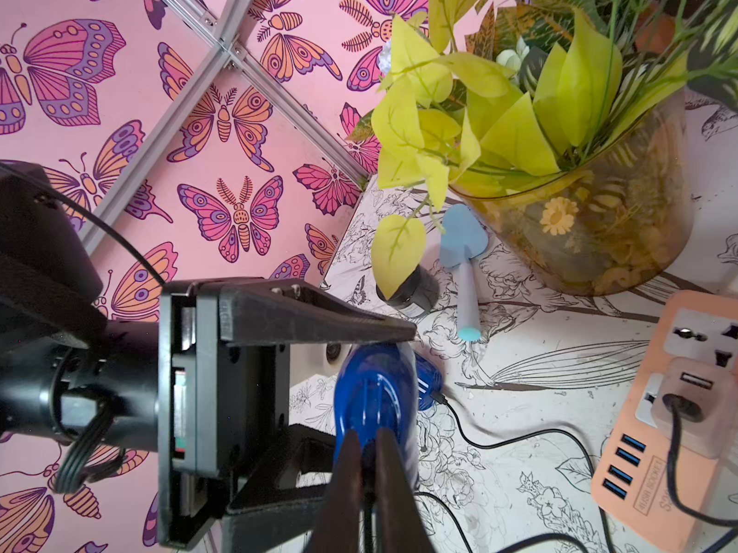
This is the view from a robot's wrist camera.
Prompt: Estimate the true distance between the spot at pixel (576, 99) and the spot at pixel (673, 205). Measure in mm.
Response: 124

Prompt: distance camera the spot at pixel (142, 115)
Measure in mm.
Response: 563

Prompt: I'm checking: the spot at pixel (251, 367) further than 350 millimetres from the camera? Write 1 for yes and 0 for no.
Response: 0

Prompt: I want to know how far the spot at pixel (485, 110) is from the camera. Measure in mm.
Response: 199

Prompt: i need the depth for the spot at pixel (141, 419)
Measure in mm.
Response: 133

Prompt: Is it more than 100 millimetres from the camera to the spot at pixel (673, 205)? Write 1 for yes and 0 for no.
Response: 1

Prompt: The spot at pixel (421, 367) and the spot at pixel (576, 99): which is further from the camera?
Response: spot at pixel (421, 367)

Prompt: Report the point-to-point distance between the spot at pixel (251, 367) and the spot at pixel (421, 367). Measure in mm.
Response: 256

